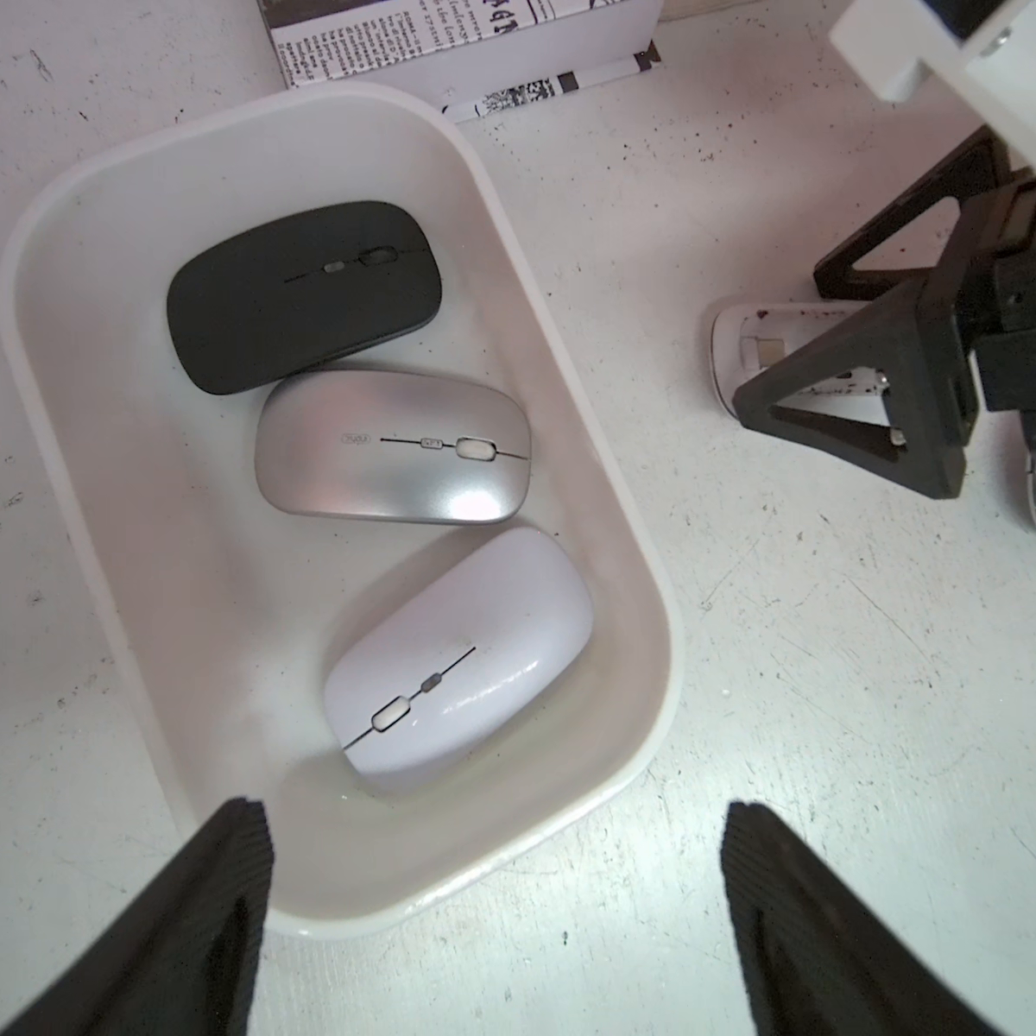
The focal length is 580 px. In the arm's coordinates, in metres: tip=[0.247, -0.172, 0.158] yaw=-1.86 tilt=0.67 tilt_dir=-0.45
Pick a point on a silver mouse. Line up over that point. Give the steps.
Silver mouse: pixel (377, 444)
Spot straight below the gripper: (475, 719)
Offset right in the picture ≈ -0.039 m
Offset up in the picture ≈ 0.098 m
Picture right, in the arm's axes = (cos(yaw), sin(yaw)) = (cos(-1.86), sin(-1.86)) = (-0.285, -0.958)
Picture up, in the arm's axes = (-sin(yaw), cos(yaw)) = (0.958, -0.285)
Move = offset right × picture right + offset up × picture up = -0.039 × (-0.285, -0.958) + 0.098 × (0.958, -0.285) = (0.105, 0.009) m
Target = tip + move = (0.247, -0.172) + (0.105, 0.009) = (0.352, -0.163) m
Distance to move = √(0.105² + 0.009²) = 0.105 m
Lined up before moving (within 0.02 m)? 0.105 ≥ 0.02, so no
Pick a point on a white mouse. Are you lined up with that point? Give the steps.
White mouse: pixel (457, 660)
Spot straight below the gripper: (475, 719)
Offset right in the picture ≈ -0.006 m
Offset up in the picture ≈ 0.021 m
Picture right, in the arm's axes = (cos(yaw), sin(yaw)) = (cos(-1.86), sin(-1.86)) = (-0.285, -0.958)
Picture up, in the arm's axes = (-sin(yaw), cos(yaw)) = (0.958, -0.285)
Move = offset right × picture right + offset up × picture up = -0.006 × (-0.285, -0.958) + 0.021 × (0.958, -0.285) = (0.022, 0.000) m
Target = tip + move = (0.247, -0.172) + (0.022, 0.000) = (0.269, -0.172) m
Distance to move = √(0.022² + 0.000²) = 0.022 m
Lined up (within 0.02 m)? 0.022 ≥ 0.02, so no
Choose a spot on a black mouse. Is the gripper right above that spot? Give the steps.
Black mouse: pixel (325, 282)
Spot straight below the gripper: (475, 719)
Offset right in the picture ≈ -0.063 m
Offset up in the picture ≈ 0.162 m
Picture right, in the arm's axes = (cos(yaw), sin(yaw)) = (cos(-1.86), sin(-1.86)) = (-0.285, -0.958)
Picture up, in the arm's axes = (-sin(yaw), cos(yaw)) = (0.958, -0.285)
Move = offset right × picture right + offset up × picture up = -0.063 × (-0.285, -0.958) + 0.162 × (0.958, -0.285) = (0.173, 0.014) m
Target = tip + move = (0.247, -0.172) + (0.173, 0.014) = (0.420, -0.158) m
Distance to move = √(0.173² + 0.014²) = 0.174 m
Lined up (within 0.02 m)? 0.174 ≥ 0.02, so no
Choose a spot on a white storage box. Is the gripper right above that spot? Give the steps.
White storage box: pixel (239, 591)
Spot straight below the gripper: (475, 719)
Offset right in the picture ≈ -0.095 m
Offset up in the picture ≈ 0.046 m
Picture right, in the arm's axes = (cos(yaw), sin(yaw)) = (cos(-1.86), sin(-1.86)) = (-0.285, -0.958)
Picture up, in the arm's axes = (-sin(yaw), cos(yaw)) = (0.958, -0.285)
Move = offset right × picture right + offset up × picture up = -0.095 × (-0.285, -0.958) + 0.046 × (0.958, -0.285) = (0.071, 0.078) m
Target = tip + move = (0.247, -0.172) + (0.071, 0.078) = (0.318, -0.094) m
Distance to move = √(0.071² + 0.078²) = 0.105 m
Lined up (within 0.02 m)? 0.105 ≥ 0.02, so no
